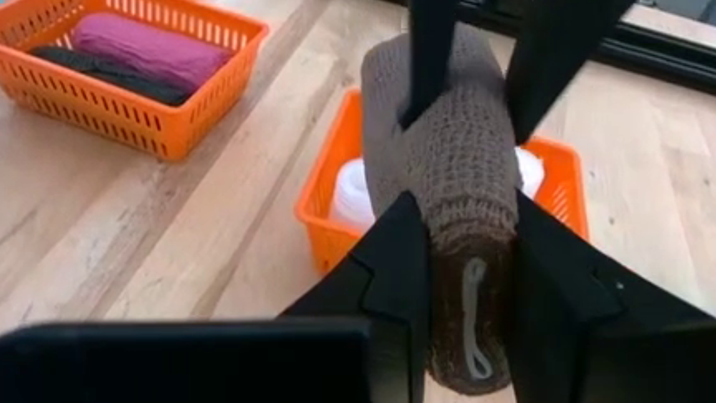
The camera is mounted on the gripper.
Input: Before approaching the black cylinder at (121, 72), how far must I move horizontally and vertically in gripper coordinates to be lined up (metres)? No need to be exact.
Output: 0.19 meters left, 0.04 meters down
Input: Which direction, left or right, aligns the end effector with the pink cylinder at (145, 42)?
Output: Left
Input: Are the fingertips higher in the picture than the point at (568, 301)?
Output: Yes
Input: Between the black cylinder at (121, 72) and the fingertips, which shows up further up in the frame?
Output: The black cylinder at (121, 72)
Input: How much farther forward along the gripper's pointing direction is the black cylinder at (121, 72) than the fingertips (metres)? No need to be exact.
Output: Around 0.24 meters
